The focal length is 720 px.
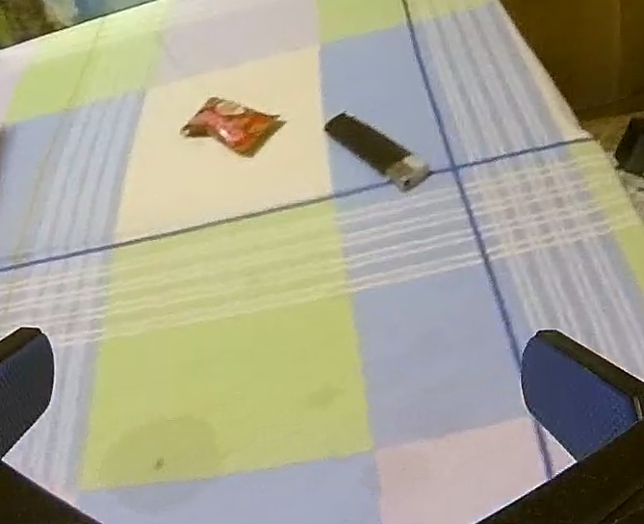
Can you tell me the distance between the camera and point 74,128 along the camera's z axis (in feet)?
1.84

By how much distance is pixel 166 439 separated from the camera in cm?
35.4

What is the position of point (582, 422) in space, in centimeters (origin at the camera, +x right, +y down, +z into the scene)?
(4.1, 2.6, 10.7)

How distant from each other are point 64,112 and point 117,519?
37.7 centimetres

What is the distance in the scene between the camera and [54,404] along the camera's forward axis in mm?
382

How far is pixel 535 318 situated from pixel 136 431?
0.21 meters

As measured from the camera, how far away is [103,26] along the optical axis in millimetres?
669

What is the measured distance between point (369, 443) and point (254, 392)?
0.07 metres

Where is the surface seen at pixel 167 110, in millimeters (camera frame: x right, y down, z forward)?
(-122, -118, 547)

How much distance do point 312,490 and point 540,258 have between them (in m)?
0.17

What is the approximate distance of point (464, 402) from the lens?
332 millimetres

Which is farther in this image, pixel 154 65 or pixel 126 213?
pixel 154 65

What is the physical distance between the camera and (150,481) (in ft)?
1.11

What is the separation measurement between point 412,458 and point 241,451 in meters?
0.08

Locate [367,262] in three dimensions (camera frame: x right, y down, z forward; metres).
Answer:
(0.025, 0.000, 0.406)

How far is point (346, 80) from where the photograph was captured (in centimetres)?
52.0

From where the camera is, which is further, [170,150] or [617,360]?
[170,150]

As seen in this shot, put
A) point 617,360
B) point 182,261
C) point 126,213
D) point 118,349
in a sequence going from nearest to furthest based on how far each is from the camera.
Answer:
point 617,360, point 118,349, point 182,261, point 126,213

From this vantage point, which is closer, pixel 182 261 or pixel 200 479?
pixel 200 479

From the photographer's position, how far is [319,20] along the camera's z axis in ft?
1.92

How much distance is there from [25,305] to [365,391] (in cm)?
23.2

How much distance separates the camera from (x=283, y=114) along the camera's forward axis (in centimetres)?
51.0

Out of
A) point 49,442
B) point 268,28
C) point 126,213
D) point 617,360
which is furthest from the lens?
point 268,28
